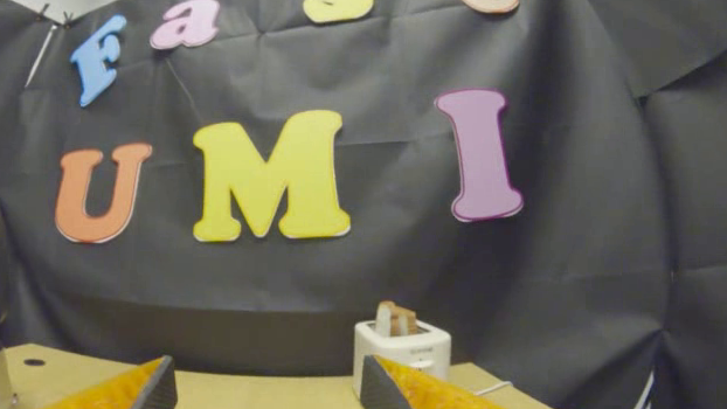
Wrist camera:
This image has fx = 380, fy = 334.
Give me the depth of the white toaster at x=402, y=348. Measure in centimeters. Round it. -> Somewhere near 51 cm.
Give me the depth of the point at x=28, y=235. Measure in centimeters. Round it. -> Maybe 77 cm.
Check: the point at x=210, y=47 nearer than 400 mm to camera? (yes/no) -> No
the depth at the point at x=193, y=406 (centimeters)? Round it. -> Around 52 cm.
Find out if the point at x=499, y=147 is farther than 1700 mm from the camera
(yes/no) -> No
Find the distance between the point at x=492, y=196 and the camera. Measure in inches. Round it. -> About 30 in.
